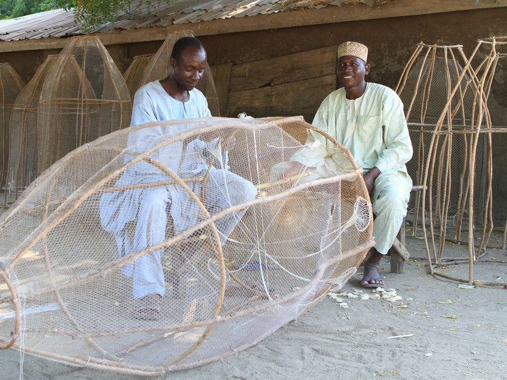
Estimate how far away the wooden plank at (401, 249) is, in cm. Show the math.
Opposite edges: (393, 241), (409, 259)
True size ~ 15.9 cm
Size in the image = sqrt((409 - 393)**2 + (259 - 241)**2) = 24 px
Focal length ~ 530 px
Distance = focal length * true size / size in the image = 530 * 15.9 / 24 = 351.1 cm
